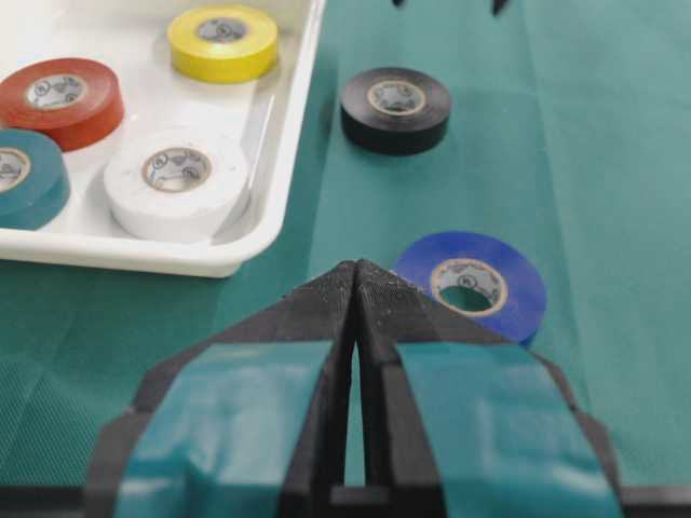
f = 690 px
<question>Need to know if the blue tape roll at (416, 264) is further from the camera than point (373, 116).</question>
<answer>Nope.</answer>
<question>What's the depth to point (239, 24)? Write numbers in words.</question>
<answer>Forty-two centimetres.</answer>
<question>Compute the depth of point (343, 75) in camera coordinates. Write numbers in words.</question>
<answer>Forty-two centimetres.</answer>
<question>Distance of point (603, 349) from the lens? Write numbers in words.</question>
<answer>Twenty-nine centimetres.</answer>
